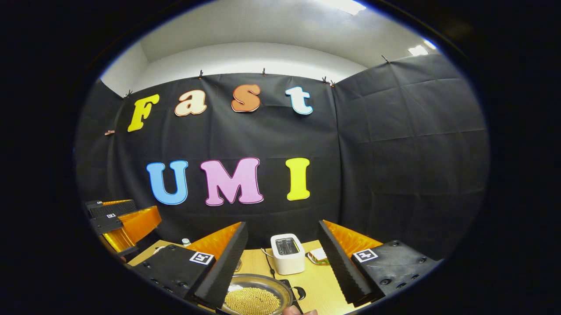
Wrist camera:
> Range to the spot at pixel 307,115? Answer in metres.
1.019 m
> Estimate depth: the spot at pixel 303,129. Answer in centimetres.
99.0 cm
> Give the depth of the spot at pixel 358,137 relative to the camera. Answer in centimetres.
89.4 cm
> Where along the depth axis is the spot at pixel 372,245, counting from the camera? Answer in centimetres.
7.0 cm
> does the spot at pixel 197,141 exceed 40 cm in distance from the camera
yes
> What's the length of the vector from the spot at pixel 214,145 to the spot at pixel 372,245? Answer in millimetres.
922 mm
